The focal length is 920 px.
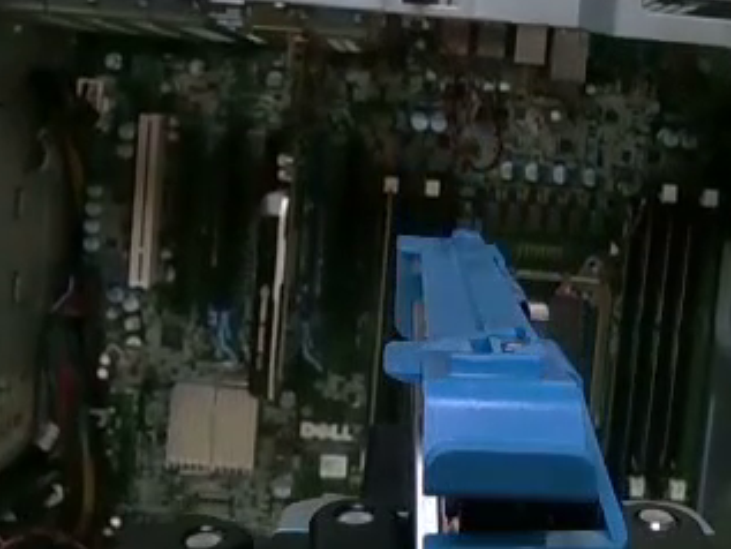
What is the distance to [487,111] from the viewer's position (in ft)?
1.470

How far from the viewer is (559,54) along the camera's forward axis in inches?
16.27

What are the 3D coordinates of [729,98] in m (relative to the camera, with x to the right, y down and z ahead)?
(0.182, -0.088, 0.443)

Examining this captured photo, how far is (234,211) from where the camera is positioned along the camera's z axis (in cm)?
46.5

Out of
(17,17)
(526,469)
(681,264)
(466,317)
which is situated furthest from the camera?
(681,264)

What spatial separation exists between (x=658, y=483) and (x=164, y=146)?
11.94 inches

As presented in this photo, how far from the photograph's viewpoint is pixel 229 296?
0.472m

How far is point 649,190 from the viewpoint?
453 mm

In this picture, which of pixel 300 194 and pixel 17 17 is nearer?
pixel 17 17

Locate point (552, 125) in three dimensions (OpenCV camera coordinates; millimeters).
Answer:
(93, -74, 450)

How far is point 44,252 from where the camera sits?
0.446 meters

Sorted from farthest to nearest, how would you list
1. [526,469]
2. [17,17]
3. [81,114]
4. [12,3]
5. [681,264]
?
[681,264] > [81,114] > [17,17] > [12,3] > [526,469]

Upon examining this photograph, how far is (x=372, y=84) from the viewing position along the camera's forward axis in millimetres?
451

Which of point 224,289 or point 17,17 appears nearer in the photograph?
point 17,17

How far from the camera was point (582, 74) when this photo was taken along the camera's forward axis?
1.365 feet

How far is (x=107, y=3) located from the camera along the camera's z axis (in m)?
0.338

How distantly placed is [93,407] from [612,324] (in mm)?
270

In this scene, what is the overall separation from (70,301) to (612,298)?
0.265m

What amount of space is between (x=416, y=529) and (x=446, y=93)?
35.4 cm

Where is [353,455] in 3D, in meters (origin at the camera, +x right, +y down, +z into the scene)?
(-0.006, 0.093, 0.486)

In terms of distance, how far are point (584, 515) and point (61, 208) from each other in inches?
15.35

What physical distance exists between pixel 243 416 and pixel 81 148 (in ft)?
0.517

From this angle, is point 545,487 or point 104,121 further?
point 104,121
